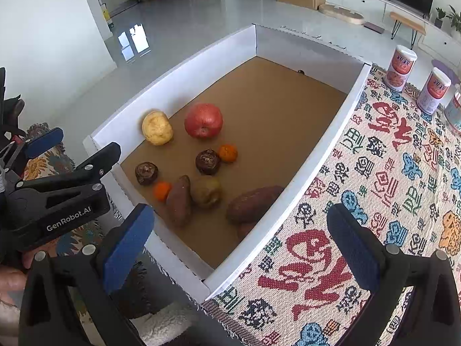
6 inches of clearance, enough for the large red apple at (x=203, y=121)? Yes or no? yes
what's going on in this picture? a black gripper is held near a shallow open box of mixed fruit and root vegetables, beside a cloth with colourful patterns and a few small tubs on it.
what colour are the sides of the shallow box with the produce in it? white
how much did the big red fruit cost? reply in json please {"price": null, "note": "can't tell the price from the photo"}
